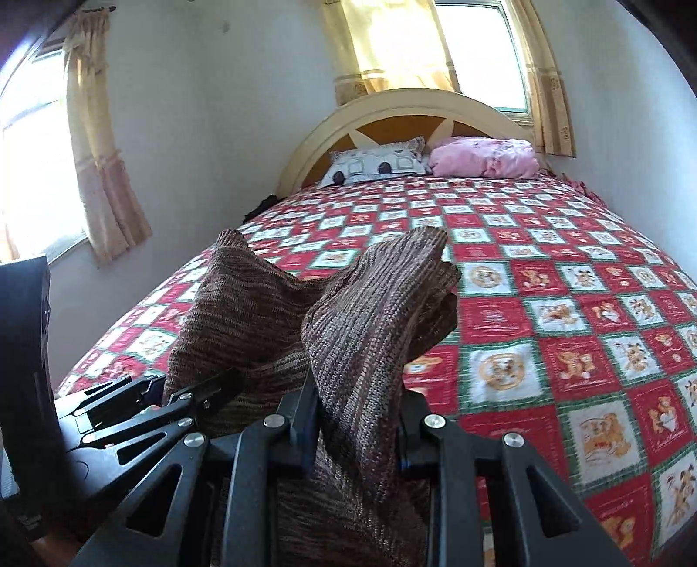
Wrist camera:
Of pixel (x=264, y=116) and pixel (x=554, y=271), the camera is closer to pixel (x=554, y=271).
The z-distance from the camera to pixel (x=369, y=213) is 79.9 cm.
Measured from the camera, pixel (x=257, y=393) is 14.2 cm away.
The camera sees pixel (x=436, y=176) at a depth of 115.3 cm.
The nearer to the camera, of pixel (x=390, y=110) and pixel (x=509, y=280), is pixel (x=509, y=280).
